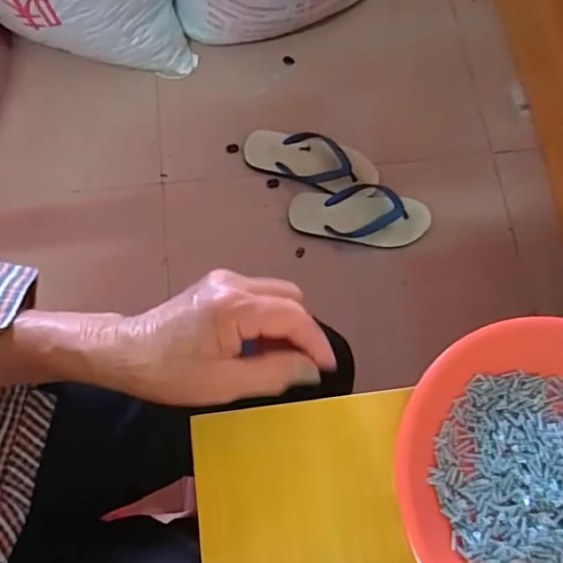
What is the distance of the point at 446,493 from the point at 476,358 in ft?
0.281

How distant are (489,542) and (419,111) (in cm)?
91.9

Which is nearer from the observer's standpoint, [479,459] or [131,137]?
[479,459]

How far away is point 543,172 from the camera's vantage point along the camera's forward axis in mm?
946

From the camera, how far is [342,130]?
1077 mm

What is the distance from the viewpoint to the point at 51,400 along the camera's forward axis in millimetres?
407

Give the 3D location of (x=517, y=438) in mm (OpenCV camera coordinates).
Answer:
(148, 99, 339)

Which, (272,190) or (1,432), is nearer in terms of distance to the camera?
(1,432)

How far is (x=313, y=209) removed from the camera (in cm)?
92.5

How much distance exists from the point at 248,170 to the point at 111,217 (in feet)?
0.817

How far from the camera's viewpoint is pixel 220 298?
0.301 m

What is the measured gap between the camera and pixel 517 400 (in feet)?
1.143

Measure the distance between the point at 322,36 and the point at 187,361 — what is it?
92.0 centimetres

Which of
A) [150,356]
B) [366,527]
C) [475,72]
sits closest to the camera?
[150,356]

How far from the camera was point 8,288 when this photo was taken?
33.5 centimetres

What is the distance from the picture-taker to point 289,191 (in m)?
0.936

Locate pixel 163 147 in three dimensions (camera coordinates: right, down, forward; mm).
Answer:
(-210, -239, 964)

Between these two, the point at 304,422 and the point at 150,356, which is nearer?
the point at 150,356

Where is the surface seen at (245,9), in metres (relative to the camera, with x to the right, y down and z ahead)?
(-0.060, -0.453, 0.899)

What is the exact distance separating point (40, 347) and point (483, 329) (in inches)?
10.63

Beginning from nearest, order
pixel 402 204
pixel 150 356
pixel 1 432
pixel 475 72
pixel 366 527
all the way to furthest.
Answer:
1. pixel 150 356
2. pixel 366 527
3. pixel 1 432
4. pixel 402 204
5. pixel 475 72

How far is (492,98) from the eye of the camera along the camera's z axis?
1016 millimetres

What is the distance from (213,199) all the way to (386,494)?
2.288ft
